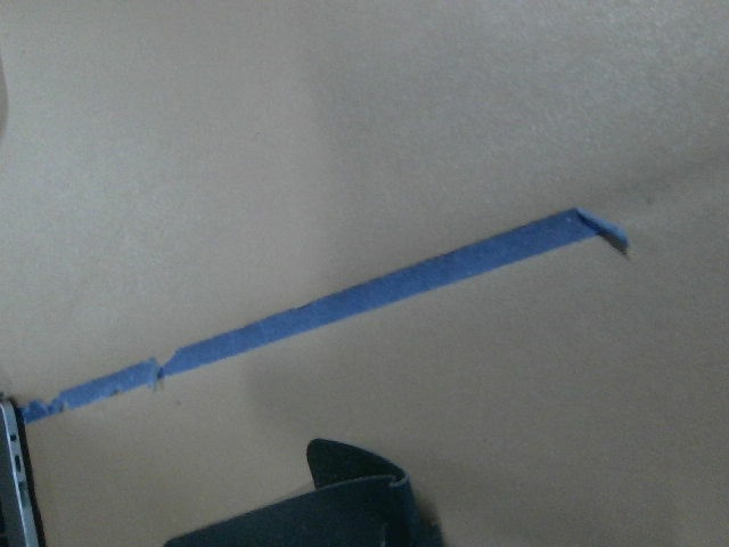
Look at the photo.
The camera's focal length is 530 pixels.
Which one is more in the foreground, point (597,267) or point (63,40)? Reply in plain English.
Going with point (597,267).
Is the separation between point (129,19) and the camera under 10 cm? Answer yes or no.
no
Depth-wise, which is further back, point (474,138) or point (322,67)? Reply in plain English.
Point (322,67) sits farther back.
